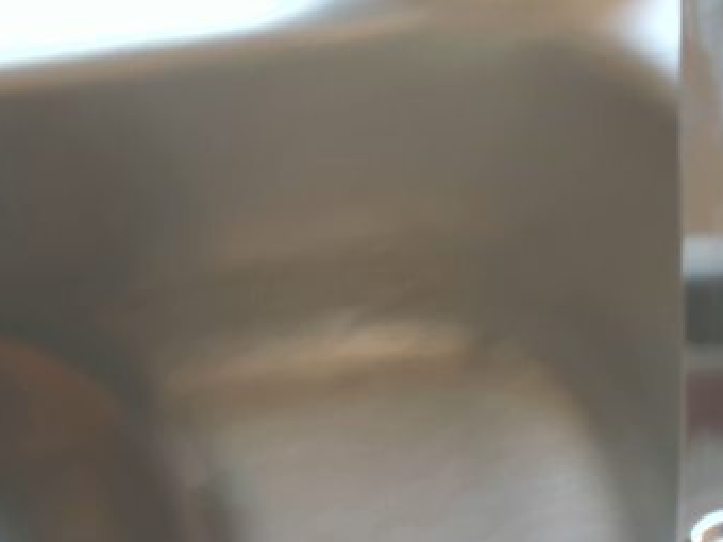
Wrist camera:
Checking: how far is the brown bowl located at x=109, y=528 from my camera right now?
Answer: 44.1cm
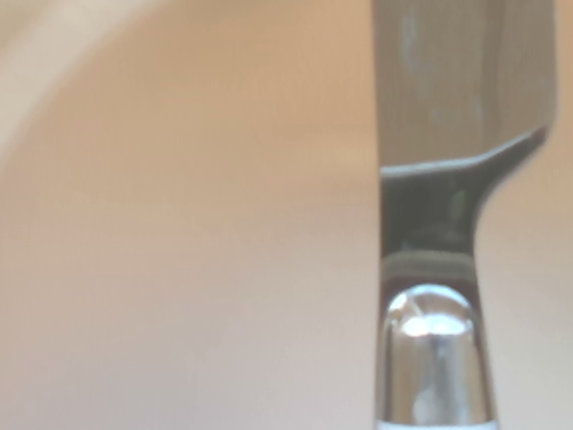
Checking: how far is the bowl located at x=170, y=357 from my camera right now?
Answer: 28.6cm
